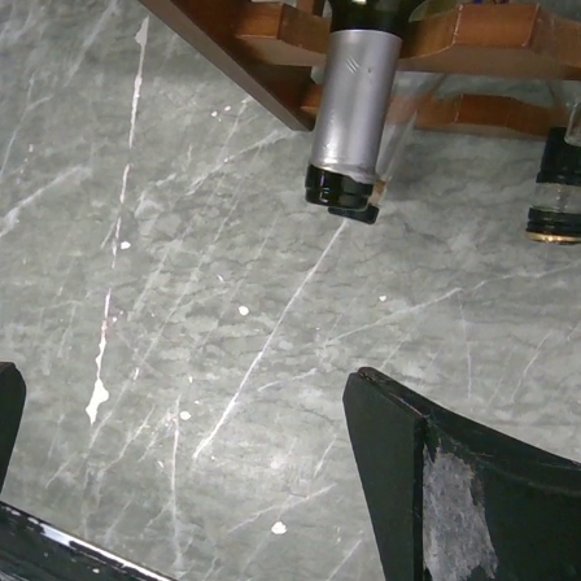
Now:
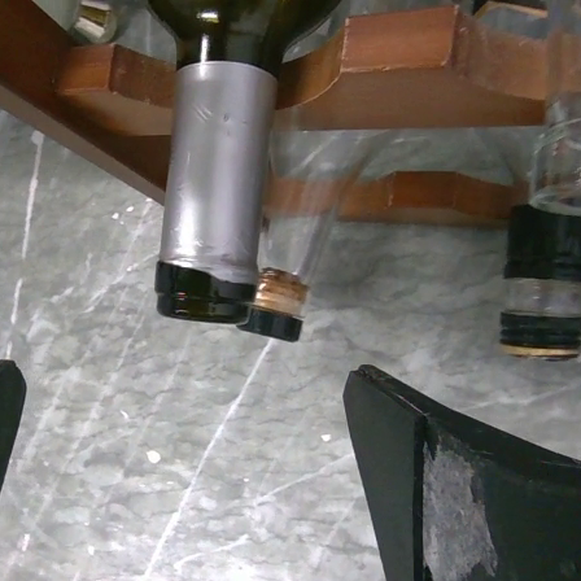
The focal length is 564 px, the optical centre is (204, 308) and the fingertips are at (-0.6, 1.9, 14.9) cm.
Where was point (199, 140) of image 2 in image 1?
[346, 84]
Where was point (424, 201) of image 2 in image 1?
[483, 120]
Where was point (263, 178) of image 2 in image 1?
[385, 110]
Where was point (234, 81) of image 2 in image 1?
[375, 44]
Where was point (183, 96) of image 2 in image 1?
[337, 52]
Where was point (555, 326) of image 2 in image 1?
[569, 220]
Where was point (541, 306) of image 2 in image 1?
[560, 205]
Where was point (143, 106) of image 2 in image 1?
[294, 49]
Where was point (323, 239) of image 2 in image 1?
[399, 144]
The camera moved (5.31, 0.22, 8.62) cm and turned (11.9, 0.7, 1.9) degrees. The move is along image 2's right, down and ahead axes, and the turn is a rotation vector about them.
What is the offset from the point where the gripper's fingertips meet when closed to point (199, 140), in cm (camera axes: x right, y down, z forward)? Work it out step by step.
Same point in image 1: (346, 84)
Lens distortion: small
With the camera's turn undone = (346, 84) rotated by (-11.9, -0.7, -1.9) degrees = (326, 207)
Parallax in x = 326 - 199 = 127 px
Pixels from centre = 326 - 204 = 122 px
Depth = (focal length · move right - pixels from centre · move ahead) / parallax = (564 · 5.31 - 122 · 8.62) / 127 = (2994.84 - 1051.64) / 127 = 1943.2 / 127 = 15.3 cm
Right of the camera = (x - centre x) · depth / focal length = (199 - 204) · 15.3 / 564 = -0.1 cm
Down from the camera = (y - centre y) · depth / focal length = (140 - 308) · 15.3 / 564 = -4.6 cm
Offset = (right, down, depth) - fingertips = (-0.1, -4.6, 15.3) - (-0.6, 1.9, 14.9) = (0.5, -6.5, 0.4) cm
Would closing now pinch that exact spot? no
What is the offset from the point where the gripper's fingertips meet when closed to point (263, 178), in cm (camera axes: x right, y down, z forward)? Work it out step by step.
Same point in image 1: (385, 110)
Lens distortion: small
With the camera's turn undone = (385, 110) rotated by (-11.9, -0.7, -1.9) degrees = (364, 229)
Parallax in x = 364 - 263 = 101 px
Pixels from centre = 364 - 204 = 160 px
Depth = (focal length · move right - pixels from centre · move ahead) / parallax = (564 · 5.31 - 160 · 8.62) / 101 = (2994.84 - 1379.2) / 101 = 1615.64 / 101 = 16.0 cm
Right of the camera = (x - centre x) · depth / focal length = (263 - 204) · 16.0 / 564 = 1.7 cm
Down from the camera = (y - centre y) · depth / focal length = (178 - 308) · 16.0 / 564 = -3.7 cm
Offset = (right, down, depth) - fingertips = (1.7, -3.7, 16.0) - (-0.6, 1.9, 14.9) = (2.3, -5.6, 1.1) cm
Would closing now pinch that exact spot? no
